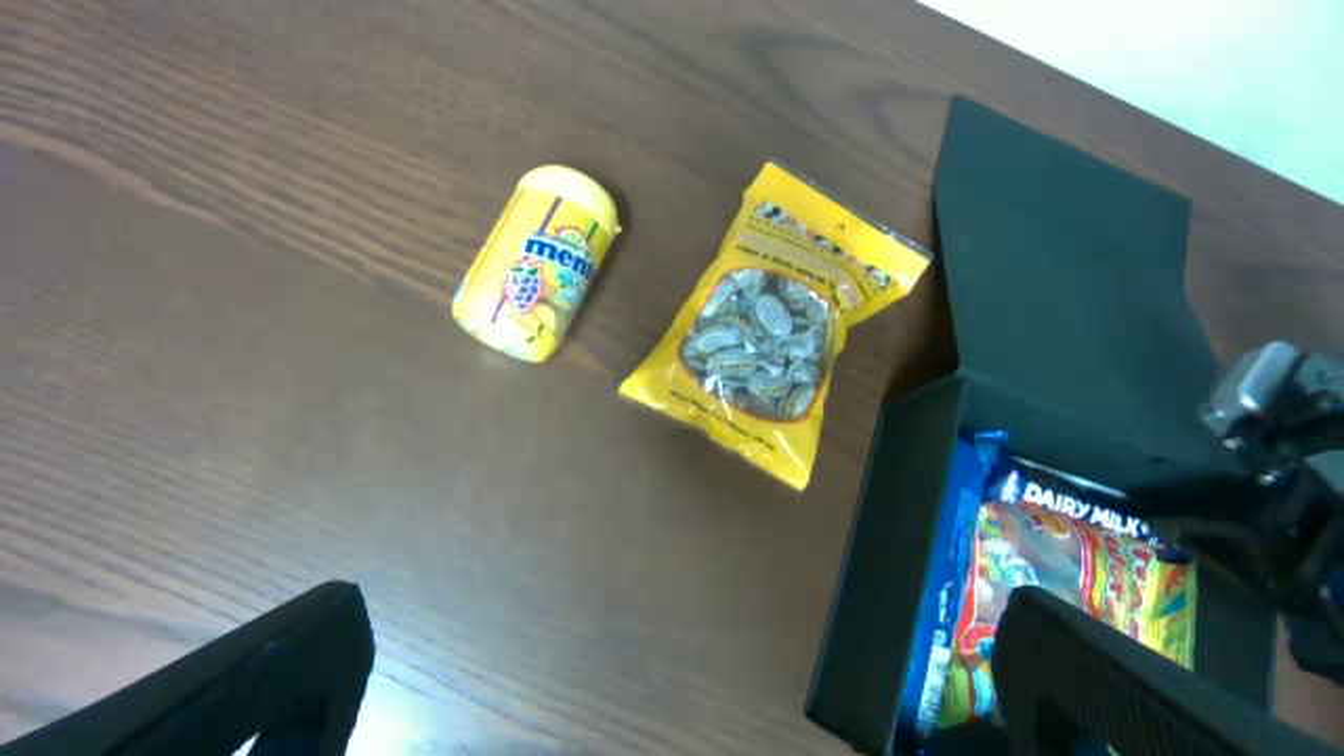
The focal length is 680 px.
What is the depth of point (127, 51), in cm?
36.9
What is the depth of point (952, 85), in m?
0.485
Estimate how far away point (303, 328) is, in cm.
35.4
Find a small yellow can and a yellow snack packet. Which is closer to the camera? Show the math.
Small yellow can: at (538, 259), depth ≈ 32.9 cm
Yellow snack packet: at (813, 265), depth ≈ 38.1 cm
Depths: 32.9 < 38.1
Answer: small yellow can
